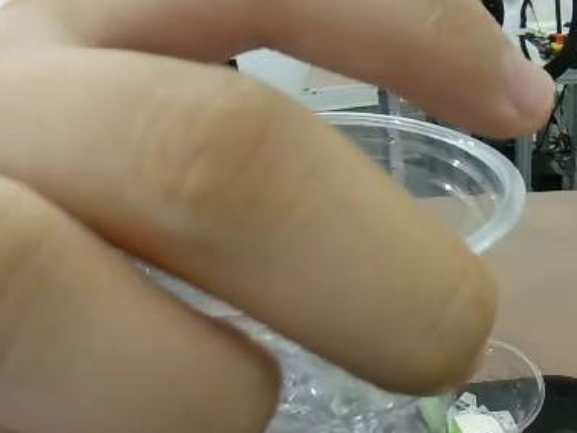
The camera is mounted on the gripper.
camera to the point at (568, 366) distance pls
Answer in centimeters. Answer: About 42.9 cm from the camera.
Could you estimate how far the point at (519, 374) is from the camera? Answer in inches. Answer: It's about 11.8 in away.
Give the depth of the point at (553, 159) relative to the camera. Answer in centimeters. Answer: It's roughly 238.7 cm from the lens.
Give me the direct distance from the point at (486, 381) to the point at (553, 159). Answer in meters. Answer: roughly 2.393 m
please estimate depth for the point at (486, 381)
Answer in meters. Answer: Maybe 0.310 m.
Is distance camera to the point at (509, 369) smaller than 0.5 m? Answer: Yep
